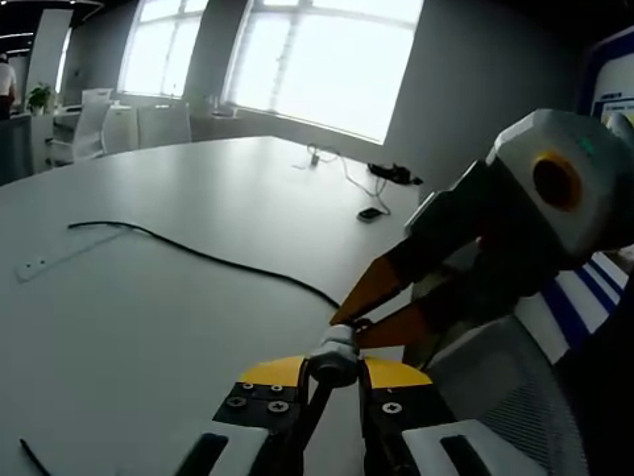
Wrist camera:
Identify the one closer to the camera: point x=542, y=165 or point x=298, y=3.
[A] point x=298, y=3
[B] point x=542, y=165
B
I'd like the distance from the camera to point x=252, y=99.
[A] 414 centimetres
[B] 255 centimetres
B
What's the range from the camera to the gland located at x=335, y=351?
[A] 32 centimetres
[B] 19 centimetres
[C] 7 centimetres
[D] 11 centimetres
D
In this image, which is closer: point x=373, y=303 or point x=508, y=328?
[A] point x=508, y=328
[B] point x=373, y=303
B
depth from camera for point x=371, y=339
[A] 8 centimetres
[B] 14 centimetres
B
